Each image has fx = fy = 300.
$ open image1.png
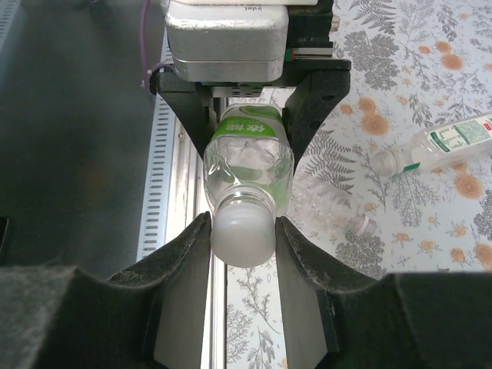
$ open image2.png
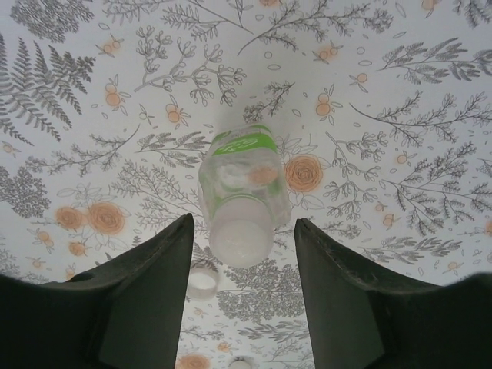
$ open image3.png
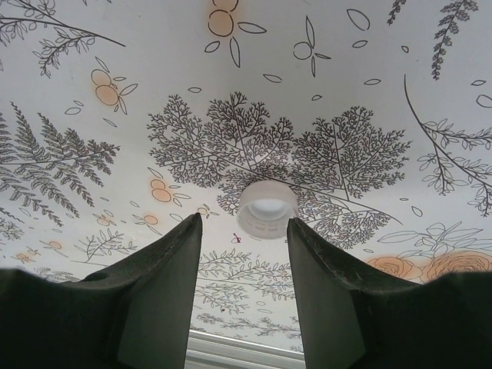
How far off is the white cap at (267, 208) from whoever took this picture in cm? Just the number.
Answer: 15.6
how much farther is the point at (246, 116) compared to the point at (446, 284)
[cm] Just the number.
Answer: 9.6
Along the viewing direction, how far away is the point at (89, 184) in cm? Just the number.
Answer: 17.2
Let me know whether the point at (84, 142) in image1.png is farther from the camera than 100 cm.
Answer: no
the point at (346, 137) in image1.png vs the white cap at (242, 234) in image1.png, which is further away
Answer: point at (346, 137) in image1.png
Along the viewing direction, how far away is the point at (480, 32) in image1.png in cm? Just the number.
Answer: 60.4
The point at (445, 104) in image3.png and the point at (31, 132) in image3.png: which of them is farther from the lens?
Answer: point at (31, 132) in image3.png
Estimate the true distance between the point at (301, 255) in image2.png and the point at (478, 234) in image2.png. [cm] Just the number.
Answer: 29.7
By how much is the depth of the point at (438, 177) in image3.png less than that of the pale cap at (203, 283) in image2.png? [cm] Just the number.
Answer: 21.8
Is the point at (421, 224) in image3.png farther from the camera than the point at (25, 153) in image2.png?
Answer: no
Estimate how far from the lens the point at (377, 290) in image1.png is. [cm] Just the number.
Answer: 4.1
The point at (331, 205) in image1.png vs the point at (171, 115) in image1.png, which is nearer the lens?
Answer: point at (331, 205) in image1.png
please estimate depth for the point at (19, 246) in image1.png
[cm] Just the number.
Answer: 45.2
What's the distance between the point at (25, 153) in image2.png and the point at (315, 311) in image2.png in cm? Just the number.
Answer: 32.6
